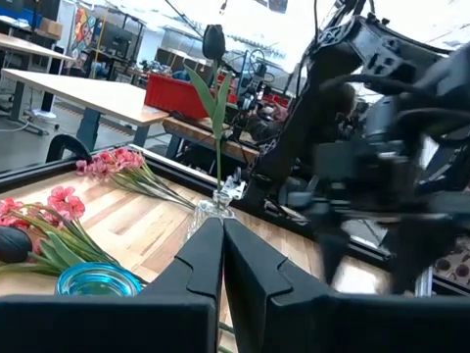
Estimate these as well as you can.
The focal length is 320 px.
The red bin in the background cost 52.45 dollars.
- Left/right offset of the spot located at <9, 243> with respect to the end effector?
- 212 mm left
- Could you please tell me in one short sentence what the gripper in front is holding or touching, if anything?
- The gripper doesn't appear to be holding anything.
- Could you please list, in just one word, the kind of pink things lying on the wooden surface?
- Flowers
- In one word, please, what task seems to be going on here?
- Arranging
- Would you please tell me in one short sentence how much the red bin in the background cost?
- The red bin cost 52.45 dollars.
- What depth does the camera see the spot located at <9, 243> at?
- 339 mm
